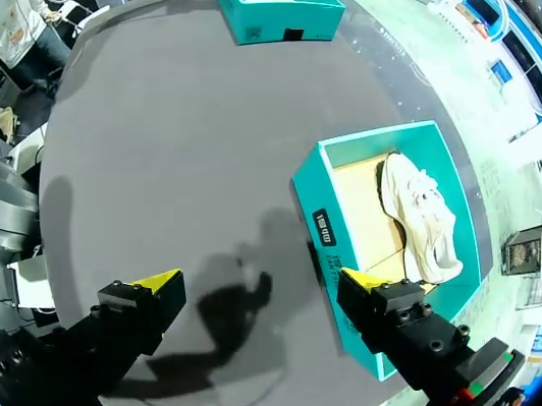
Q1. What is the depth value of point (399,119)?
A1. The camera is 477 mm from point (399,119).

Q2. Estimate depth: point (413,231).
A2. Its depth is about 338 mm.

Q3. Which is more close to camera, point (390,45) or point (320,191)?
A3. Point (320,191).

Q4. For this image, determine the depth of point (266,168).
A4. Roughly 397 mm.

